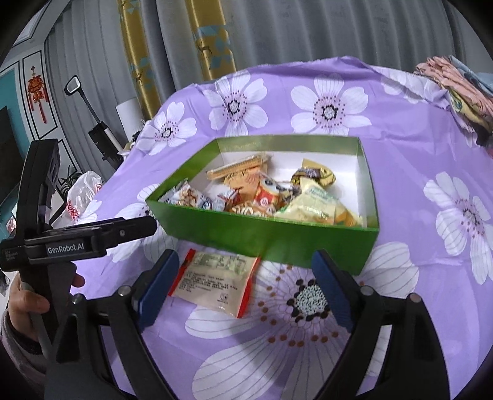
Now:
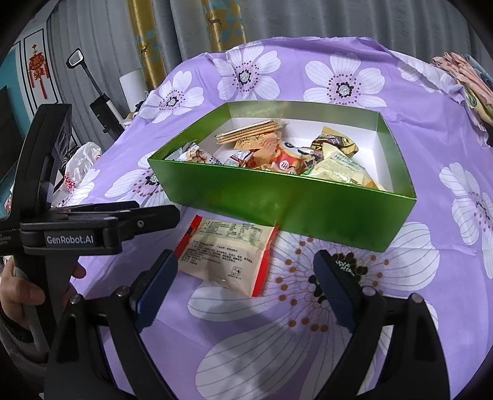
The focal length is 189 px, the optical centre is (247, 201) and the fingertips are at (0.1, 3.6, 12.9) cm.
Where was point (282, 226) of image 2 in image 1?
[264, 256]
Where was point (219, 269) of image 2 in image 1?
[210, 295]
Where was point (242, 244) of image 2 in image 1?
[228, 274]
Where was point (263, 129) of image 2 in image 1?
[249, 164]
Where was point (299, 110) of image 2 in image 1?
[282, 143]
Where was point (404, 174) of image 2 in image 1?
[372, 204]
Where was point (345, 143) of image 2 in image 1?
[323, 174]
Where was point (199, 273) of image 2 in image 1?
[194, 299]
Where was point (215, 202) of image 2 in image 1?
[205, 236]
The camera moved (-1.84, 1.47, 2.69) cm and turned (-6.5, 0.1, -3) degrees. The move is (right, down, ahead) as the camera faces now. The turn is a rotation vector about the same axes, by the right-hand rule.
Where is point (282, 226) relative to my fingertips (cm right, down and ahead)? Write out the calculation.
Same point in image 1: (264, 256)
Lens distortion: small
Without the rotation = (264, 256) rotated by (6.5, -0.1, 3) degrees = (261, 234)
Disparity in x = 261 - 282 = -21 px
Pixels from centre = 261 - 247 = 14 px
Depth = (focal length * move right - pixels from centre * move ahead) / disparity = (189 * (-1.84) - 14 * 2.69) / (-21) = (-347.76 - 37.66) / (-21) = -385.42 / (-21) = 18.4 cm
Right of the camera = (x - centre x) * depth / focal length = (282 - 247) * 18.4 / 189 = 3.4 cm
Down from the camera = (y - centre y) * depth / focal length = (226 - 201) * 18.4 / 189 = 2.4 cm
Offset = (right, down, depth) - fingertips = (3.4, 2.4, 18.4) - (0.1, 3.6, 12.9) = (3.3, -1.2, 5.5) cm
Would the fingertips close on that exact spot? no
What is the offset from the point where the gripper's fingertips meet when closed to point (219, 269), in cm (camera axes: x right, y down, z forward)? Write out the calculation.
Same point in image 1: (210, 295)
Lens distortion: too large to triangulate
Depth: about 15.0 cm
Right of the camera: about -2.3 cm
Down from the camera: about 5.7 cm
Offset = (right, down, depth) - fingertips = (-2.3, 5.7, 15.0) - (0.1, 3.6, 12.9) = (-2.4, 2.1, 2.1) cm
Would the fingertips close on that exact spot? no
